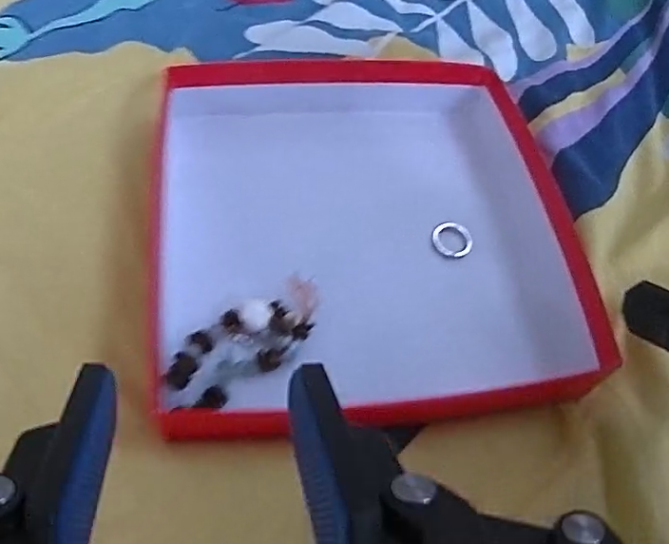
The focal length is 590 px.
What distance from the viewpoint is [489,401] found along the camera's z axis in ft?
0.777

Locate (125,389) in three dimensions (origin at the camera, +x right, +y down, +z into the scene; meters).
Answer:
(-0.089, 0.052, 0.238)

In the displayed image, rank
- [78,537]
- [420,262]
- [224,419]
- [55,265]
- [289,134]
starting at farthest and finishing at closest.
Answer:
[289,134]
[420,262]
[55,265]
[224,419]
[78,537]

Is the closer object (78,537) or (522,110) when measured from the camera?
(78,537)

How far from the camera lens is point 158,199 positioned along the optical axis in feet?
0.863

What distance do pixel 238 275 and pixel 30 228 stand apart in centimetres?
11.5

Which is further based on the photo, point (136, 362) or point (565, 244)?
point (565, 244)

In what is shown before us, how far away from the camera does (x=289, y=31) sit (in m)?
0.386

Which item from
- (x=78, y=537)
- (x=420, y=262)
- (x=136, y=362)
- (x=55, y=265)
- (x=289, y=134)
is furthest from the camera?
(x=289, y=134)

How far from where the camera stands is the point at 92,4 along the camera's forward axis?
40.9cm

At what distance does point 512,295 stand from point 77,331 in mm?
218

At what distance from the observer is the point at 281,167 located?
32.7cm

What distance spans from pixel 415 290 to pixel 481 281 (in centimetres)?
3.8

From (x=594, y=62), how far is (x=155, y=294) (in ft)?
1.309

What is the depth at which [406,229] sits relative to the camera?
1.033ft

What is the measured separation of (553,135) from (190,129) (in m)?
0.231

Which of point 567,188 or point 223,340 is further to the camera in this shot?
point 567,188

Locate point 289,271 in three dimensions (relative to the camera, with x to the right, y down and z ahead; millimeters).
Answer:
(-22, 0, 289)

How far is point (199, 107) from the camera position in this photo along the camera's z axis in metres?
0.334

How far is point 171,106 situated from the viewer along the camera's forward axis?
12.80 inches

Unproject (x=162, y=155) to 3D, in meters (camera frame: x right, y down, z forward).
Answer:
(-0.087, -0.059, 0.284)

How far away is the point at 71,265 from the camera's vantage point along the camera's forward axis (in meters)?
0.270

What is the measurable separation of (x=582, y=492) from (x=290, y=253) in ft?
0.609
